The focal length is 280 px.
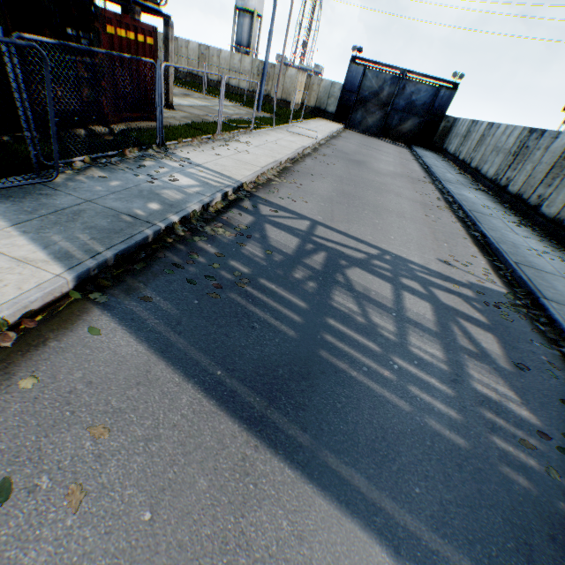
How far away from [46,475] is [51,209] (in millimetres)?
4168

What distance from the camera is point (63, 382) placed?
267 centimetres

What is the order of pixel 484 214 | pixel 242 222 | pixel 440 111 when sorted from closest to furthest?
1. pixel 242 222
2. pixel 484 214
3. pixel 440 111

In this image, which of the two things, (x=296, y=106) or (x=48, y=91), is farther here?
(x=296, y=106)

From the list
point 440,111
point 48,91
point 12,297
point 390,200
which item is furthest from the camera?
point 440,111

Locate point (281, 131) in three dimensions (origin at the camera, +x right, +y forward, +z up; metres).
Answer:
(-0.08, 17.41, 9.33)

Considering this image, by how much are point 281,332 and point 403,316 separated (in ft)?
7.46

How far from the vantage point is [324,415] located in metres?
3.01

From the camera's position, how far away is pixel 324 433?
285 centimetres

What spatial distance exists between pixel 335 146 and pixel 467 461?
62.5ft

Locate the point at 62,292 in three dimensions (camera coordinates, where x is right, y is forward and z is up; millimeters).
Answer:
(-2708, 3473, -125)

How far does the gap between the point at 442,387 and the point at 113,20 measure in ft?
41.3

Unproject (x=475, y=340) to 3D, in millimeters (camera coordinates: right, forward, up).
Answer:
(3222, 4719, -966)

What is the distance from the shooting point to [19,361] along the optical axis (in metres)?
2.74

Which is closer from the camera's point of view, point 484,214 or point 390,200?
point 390,200

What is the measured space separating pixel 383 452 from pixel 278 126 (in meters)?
20.0

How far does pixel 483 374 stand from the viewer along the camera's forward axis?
408cm

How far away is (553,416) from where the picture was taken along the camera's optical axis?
12.3 ft

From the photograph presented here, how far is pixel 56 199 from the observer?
4.91 m

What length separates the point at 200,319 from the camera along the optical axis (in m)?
3.71

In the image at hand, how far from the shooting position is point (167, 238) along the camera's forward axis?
199 inches

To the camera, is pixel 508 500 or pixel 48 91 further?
pixel 48 91

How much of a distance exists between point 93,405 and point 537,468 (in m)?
4.61
